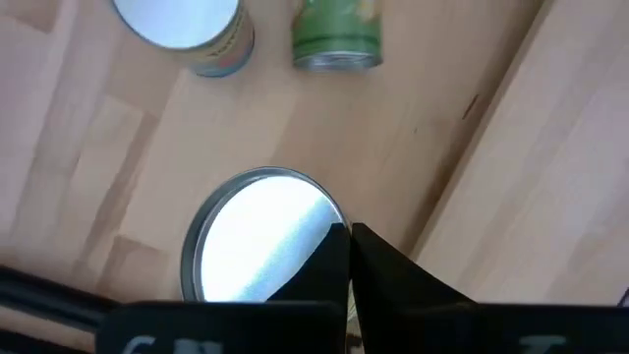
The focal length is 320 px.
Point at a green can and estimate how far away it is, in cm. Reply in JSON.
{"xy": [337, 25], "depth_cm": 20.1}
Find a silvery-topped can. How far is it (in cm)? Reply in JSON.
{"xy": [200, 29], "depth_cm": 16.4}
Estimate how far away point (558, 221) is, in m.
0.27
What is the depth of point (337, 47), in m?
0.21
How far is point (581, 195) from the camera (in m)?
0.27
